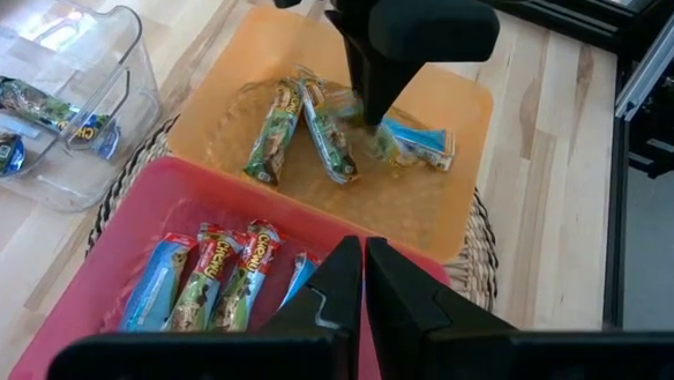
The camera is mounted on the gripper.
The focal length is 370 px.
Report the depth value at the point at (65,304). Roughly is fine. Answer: 24 cm
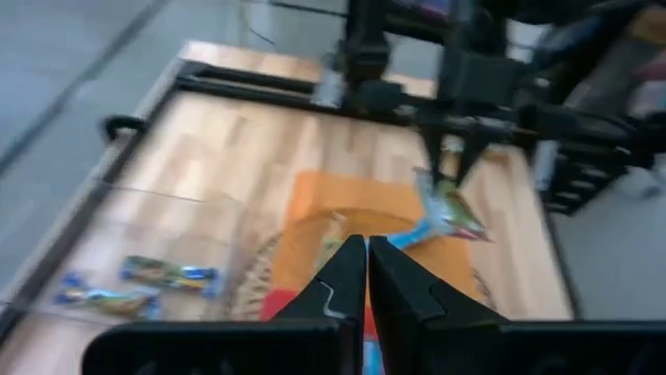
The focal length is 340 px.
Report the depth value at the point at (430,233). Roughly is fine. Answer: 52 cm
